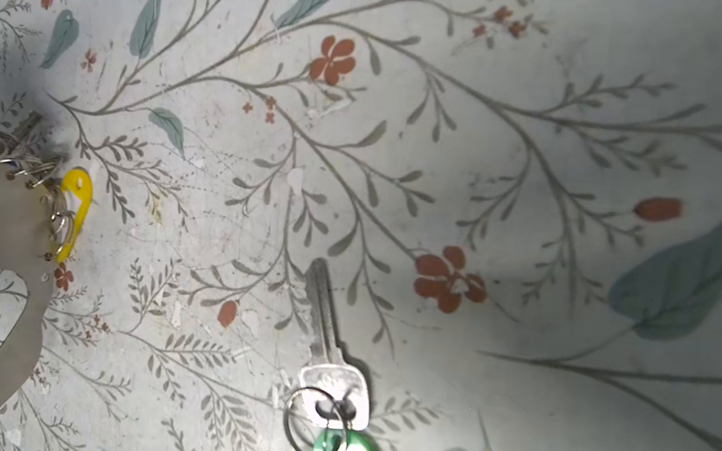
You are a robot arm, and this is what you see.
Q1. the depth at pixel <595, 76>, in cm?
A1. 13.0 cm

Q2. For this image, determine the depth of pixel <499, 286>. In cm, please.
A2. 13.5 cm

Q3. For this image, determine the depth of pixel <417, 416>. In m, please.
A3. 0.141 m

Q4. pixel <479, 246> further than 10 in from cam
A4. no

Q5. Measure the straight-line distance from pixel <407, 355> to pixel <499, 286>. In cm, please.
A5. 3.3 cm

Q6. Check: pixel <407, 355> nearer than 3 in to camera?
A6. no

